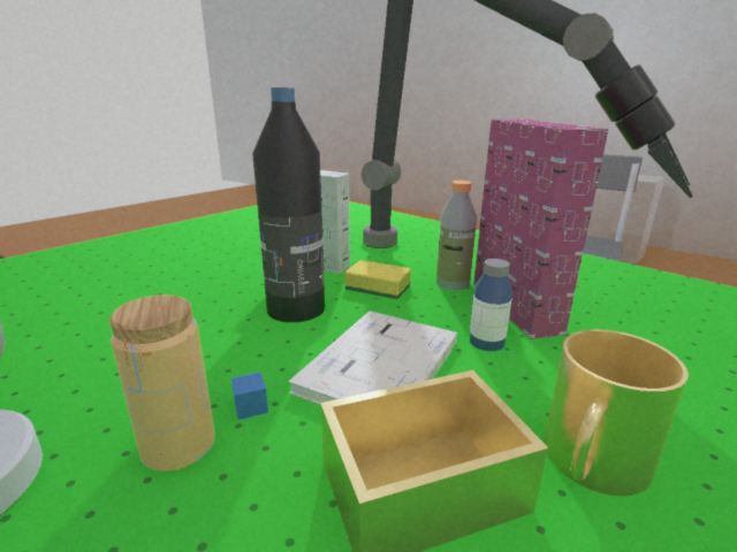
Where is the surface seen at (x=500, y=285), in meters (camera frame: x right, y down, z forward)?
(0.161, 0.012, 0.542)

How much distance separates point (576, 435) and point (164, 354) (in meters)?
0.339

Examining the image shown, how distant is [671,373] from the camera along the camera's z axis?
37.1 cm

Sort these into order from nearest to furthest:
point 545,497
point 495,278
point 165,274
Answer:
point 545,497
point 495,278
point 165,274

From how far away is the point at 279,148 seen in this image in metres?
0.549

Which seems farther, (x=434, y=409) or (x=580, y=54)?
(x=580, y=54)

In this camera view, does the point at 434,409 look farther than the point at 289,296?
No

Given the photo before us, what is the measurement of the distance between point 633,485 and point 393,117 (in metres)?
0.695

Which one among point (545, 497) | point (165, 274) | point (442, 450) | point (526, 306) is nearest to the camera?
point (545, 497)

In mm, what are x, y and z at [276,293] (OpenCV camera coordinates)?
(-129, 25, 625)

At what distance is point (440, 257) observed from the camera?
74.2cm

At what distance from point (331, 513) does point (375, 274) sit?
0.421 meters

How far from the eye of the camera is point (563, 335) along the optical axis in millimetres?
609

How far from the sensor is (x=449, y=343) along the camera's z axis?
22.05 inches

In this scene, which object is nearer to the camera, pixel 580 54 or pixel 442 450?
pixel 442 450

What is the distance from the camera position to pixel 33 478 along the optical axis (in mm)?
376

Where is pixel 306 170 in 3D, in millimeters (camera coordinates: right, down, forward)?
(-78, -134, 567)

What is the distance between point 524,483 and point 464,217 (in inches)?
17.39

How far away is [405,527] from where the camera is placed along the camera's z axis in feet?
1.009

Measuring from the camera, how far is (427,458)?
402mm

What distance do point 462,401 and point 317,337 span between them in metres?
0.244

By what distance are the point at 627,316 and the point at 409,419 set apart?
44.0 cm

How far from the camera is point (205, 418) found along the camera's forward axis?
393 mm
